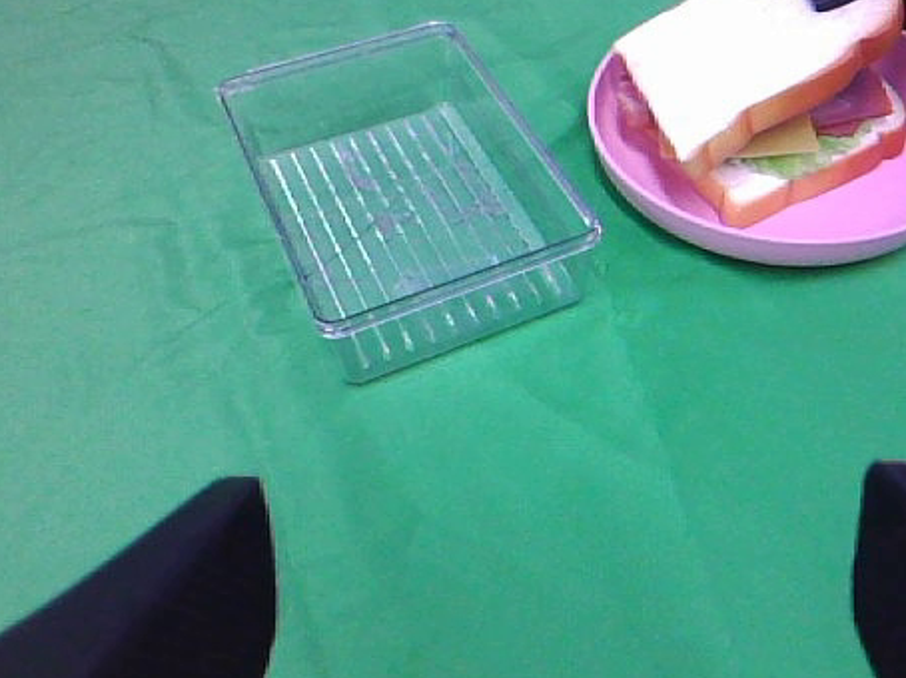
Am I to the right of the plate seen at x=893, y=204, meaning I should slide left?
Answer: No.
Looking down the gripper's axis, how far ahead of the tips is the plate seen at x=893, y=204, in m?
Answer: The plate seen at x=893, y=204 is 0.392 m ahead.
